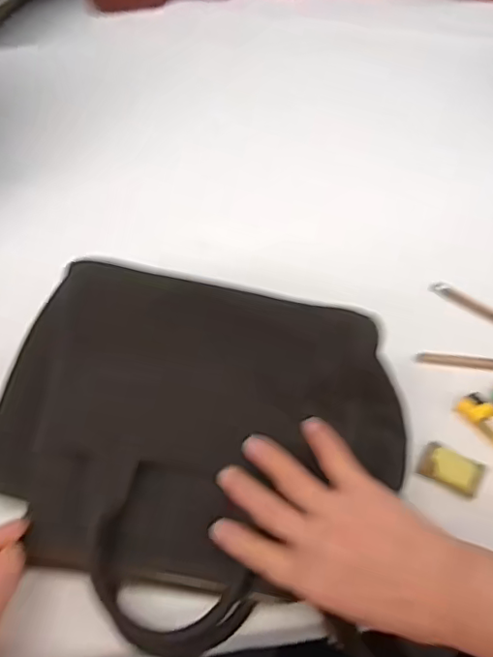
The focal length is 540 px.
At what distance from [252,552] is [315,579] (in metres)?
0.047

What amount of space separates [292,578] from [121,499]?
0.133m

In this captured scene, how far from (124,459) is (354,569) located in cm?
17.9

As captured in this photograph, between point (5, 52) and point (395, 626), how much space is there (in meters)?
0.890

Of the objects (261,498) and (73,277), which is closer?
(261,498)

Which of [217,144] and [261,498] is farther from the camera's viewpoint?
[217,144]

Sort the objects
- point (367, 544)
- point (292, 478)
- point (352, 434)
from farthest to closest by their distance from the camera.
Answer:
point (352, 434) → point (292, 478) → point (367, 544)

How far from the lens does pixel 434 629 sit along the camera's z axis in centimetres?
26.5

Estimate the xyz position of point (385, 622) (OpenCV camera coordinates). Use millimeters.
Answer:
(76, 159, 280)

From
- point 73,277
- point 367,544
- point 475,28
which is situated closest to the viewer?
point 367,544

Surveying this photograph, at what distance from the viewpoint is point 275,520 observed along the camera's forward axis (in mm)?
332

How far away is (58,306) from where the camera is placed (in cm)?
42.3

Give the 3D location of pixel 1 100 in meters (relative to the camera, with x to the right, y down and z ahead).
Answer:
(-0.324, -0.305, 0.781)

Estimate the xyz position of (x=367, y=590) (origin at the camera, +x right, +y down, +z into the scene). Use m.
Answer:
(0.067, 0.145, 0.288)

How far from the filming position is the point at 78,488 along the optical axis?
38.3cm

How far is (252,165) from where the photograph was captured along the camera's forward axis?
843 millimetres

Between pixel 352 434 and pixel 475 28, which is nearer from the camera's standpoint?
pixel 352 434

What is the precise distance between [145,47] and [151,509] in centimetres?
72.9

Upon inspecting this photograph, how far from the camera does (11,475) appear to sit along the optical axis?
0.415 meters

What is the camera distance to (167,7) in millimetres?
883

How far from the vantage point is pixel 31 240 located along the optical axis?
0.707 metres

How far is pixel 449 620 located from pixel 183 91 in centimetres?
79.3

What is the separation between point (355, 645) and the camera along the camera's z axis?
0.337m
